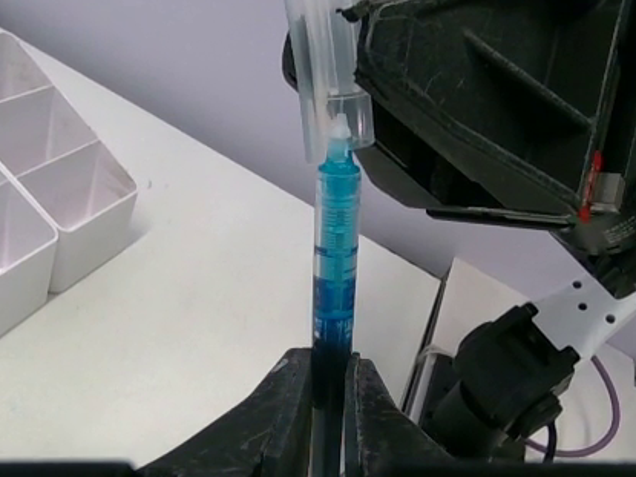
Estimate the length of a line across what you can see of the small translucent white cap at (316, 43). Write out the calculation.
True size ≈ 1.2 cm
Endpoints: (293, 46), (356, 40)
Apparent size = √((356 - 293)² + (46 - 40)²) = 63 px
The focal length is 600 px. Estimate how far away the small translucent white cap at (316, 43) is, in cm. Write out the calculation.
Depth = focal length · true size / apparent size = 600 · 1.2 / 63 = 11.4 cm
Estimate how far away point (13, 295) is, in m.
0.42
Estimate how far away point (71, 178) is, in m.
0.49
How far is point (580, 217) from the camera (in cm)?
16.2
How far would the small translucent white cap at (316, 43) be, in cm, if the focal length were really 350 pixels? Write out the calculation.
Depth = focal length · true size / apparent size = 350 · 1.2 / 63 = 6.7 cm
